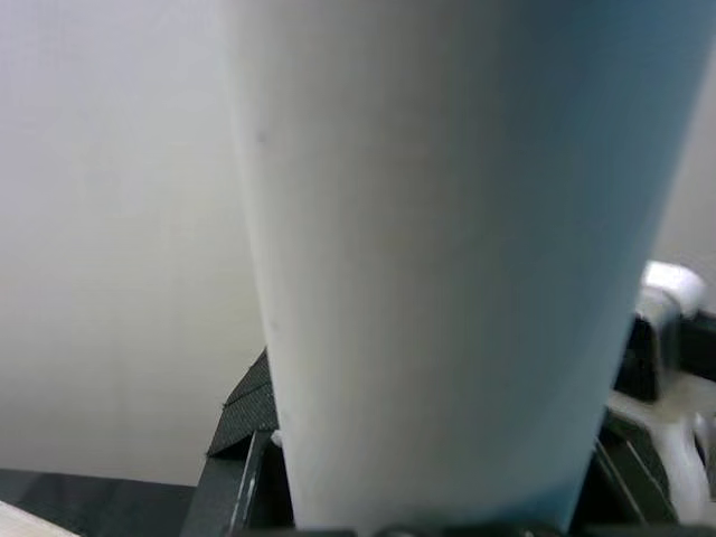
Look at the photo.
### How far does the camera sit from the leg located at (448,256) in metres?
0.05 m

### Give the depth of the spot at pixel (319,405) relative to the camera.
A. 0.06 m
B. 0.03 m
A

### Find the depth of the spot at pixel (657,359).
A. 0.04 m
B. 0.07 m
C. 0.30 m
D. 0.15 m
D

